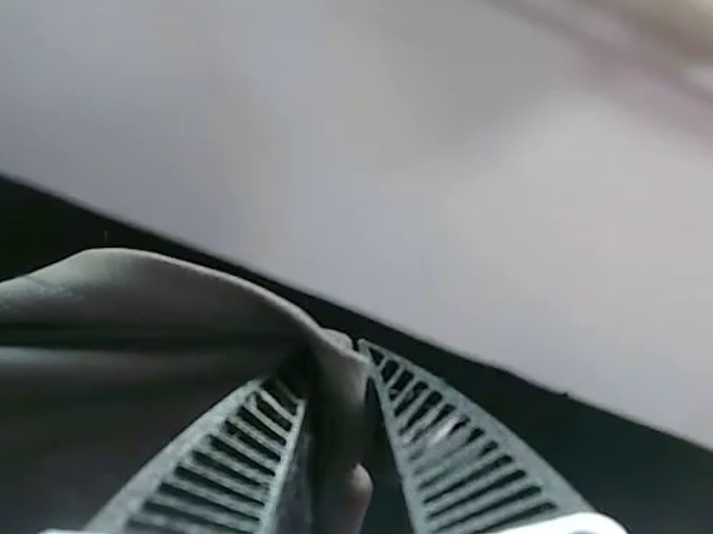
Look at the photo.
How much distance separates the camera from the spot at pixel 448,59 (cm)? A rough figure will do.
34cm
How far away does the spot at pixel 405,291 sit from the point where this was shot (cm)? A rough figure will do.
43cm
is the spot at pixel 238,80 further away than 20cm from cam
yes
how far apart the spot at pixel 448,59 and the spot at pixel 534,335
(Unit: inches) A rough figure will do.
8in
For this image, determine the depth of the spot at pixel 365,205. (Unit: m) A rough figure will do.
0.39m
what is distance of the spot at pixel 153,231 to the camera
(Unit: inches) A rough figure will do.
17in
